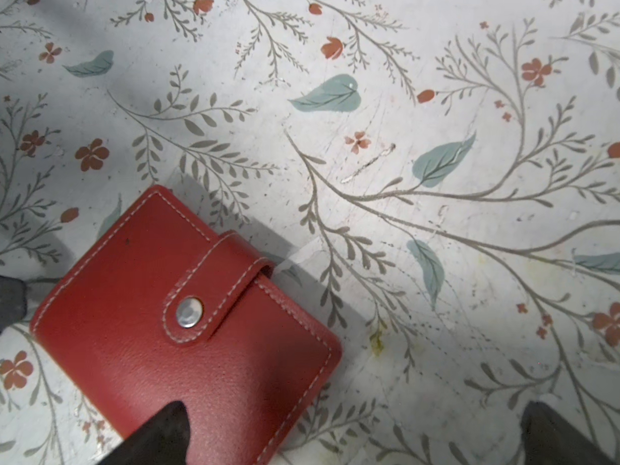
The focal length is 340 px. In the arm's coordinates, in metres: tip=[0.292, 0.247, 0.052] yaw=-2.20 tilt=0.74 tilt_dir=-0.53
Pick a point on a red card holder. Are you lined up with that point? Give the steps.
Red card holder: at (184, 347)
Where the gripper would land if lowered straight down: (363, 395)
Offset right in the image ≈ -0.062 m
Offset up in the image ≈ 0.018 m
Image right, in the arm's axes = (cos(yaw), sin(yaw)) = (cos(-2.20), sin(-2.20)) = (-0.589, -0.808)
Image up, in the arm's axes = (-sin(yaw), cos(yaw)) = (0.808, -0.589)
Move = offset right × image right + offset up × image up = -0.062 × (-0.589, -0.808) + 0.018 × (0.808, -0.589) = (0.051, 0.039) m
New position = tip + move = (0.292, 0.247) + (0.051, 0.039) = (0.343, 0.286) m
Distance to move = √(0.051² + 0.039²) = 0.064 m
Lined up (within 0.02 m)? 0.064 ≥ 0.02, so no
